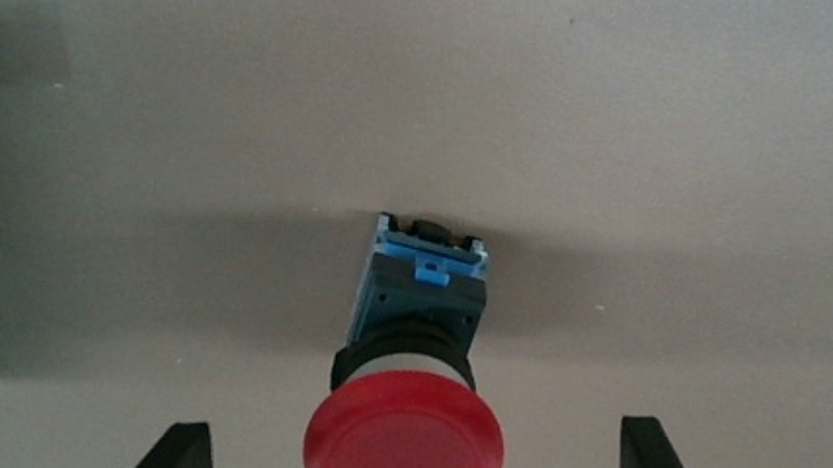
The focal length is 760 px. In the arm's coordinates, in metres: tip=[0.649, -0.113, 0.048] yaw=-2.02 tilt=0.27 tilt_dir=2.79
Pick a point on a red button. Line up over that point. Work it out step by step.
Red button: at (404, 459)
Where the gripper would land: (419, 442)
Gap right in the picture ≈ -0.002 m
Gap up in the picture ≈ 0.013 m (measured in the arm's xy plane; from this camera angle, the point appears below the landing spot)
Picture right, in the arm's axes = (cos(yaw), sin(yaw)) = (cos(-2.02), sin(-2.02)) = (-0.434, -0.901)
Picture up, in the arm's axes = (-sin(yaw), cos(yaw)) = (0.901, -0.434)
Move = gap right × picture right + gap up × picture up = -0.002 × (-0.434, -0.901) + 0.013 × (0.901, -0.434) = (0.013, -0.004) m
Goal = tip + move = (0.649, -0.113) + (0.013, -0.004) = (0.662, -0.117) m
Distance to move = √(0.013² + (-0.004)²) = 0.014 m
Lined up before moving (within 0.02 m)? 0.014 < 0.02, so yes
